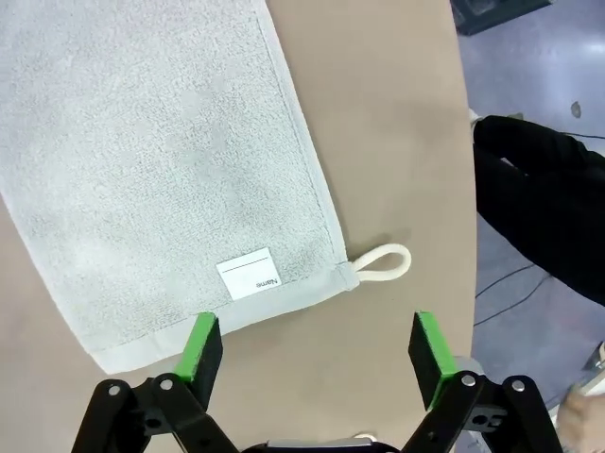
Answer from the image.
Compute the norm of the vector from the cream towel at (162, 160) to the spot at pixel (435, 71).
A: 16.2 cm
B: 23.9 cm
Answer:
A: 16.2 cm
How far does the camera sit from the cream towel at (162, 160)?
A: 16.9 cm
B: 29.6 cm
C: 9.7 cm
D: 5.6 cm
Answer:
A: 16.9 cm
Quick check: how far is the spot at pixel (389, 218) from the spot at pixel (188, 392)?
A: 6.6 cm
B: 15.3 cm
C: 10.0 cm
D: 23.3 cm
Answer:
B: 15.3 cm
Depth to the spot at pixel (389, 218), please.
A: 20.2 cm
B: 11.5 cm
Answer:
A: 20.2 cm
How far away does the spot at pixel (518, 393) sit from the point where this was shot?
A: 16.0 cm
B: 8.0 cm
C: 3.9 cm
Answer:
B: 8.0 cm
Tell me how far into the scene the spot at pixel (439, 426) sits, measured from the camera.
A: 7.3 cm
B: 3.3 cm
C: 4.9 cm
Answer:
A: 7.3 cm
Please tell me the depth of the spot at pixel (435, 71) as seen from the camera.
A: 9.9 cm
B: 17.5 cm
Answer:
B: 17.5 cm
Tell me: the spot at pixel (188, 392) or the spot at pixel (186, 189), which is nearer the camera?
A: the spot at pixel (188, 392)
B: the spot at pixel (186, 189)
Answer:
A: the spot at pixel (188, 392)
